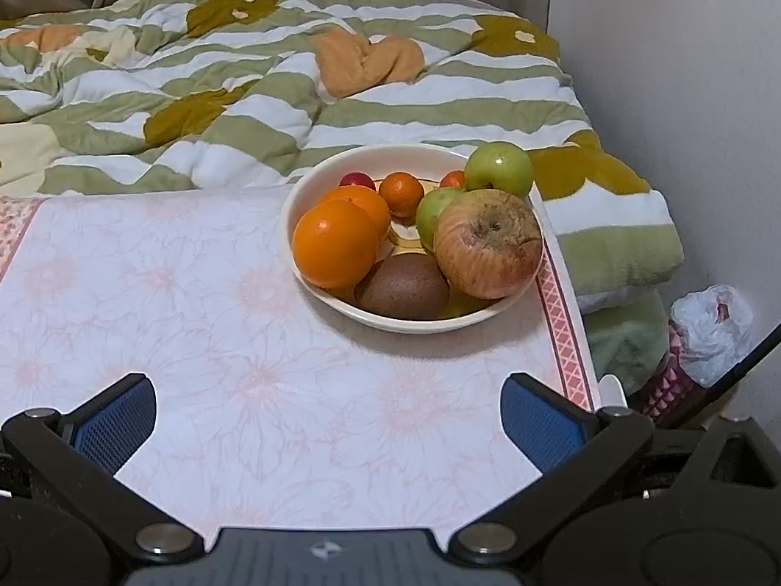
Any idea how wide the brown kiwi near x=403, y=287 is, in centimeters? 5.9 cm
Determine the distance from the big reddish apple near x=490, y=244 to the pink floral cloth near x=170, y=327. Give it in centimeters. 23.2 cm
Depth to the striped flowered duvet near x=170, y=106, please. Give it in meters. 0.902 m
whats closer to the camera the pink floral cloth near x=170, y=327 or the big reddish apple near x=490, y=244 the big reddish apple
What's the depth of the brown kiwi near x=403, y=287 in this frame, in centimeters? 35.6 cm
